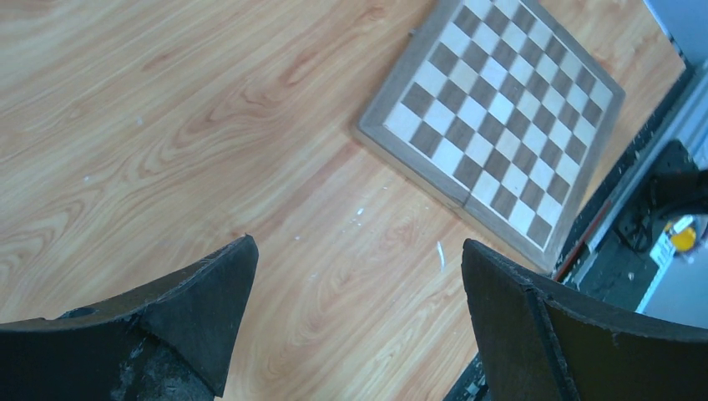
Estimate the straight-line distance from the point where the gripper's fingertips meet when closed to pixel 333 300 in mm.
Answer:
225

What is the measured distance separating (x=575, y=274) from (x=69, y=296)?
543 mm

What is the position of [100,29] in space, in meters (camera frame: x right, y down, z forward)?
(-0.227, -0.152, 0.312)

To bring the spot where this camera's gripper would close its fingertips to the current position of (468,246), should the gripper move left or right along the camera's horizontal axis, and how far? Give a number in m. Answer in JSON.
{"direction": "right", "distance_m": 0.044}

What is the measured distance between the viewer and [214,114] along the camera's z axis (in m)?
0.34

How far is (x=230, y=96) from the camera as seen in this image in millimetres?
344

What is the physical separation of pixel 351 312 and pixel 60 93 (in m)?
0.32

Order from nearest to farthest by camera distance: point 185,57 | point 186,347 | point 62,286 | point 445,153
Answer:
point 186,347, point 62,286, point 185,57, point 445,153

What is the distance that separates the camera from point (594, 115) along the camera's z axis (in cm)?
47.0

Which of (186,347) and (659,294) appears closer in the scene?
(186,347)

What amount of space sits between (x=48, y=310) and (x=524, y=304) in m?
0.35

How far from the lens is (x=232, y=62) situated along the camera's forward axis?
0.35 m

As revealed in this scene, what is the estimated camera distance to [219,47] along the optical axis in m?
0.34

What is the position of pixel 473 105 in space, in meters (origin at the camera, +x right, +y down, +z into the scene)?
(0.128, -0.111, 0.406)

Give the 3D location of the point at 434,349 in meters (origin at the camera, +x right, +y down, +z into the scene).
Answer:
(0.080, 0.158, 0.391)

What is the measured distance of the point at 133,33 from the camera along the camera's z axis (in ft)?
1.05

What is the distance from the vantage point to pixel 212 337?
10.6cm

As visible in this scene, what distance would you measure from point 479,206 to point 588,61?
27.0 centimetres

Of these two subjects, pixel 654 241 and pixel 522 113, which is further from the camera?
pixel 654 241

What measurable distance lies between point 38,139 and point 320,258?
0.837 feet

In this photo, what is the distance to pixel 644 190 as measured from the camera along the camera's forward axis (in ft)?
1.67

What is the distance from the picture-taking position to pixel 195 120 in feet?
1.09

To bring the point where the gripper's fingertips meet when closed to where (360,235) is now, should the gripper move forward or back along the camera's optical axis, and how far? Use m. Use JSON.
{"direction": "forward", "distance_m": 0.225}

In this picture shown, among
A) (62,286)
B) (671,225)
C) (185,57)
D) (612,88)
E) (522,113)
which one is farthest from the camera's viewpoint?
(671,225)

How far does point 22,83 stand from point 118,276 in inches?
6.85

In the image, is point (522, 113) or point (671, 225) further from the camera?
point (671, 225)

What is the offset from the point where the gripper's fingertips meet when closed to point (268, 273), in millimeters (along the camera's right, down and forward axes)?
(-86, 48, 191)
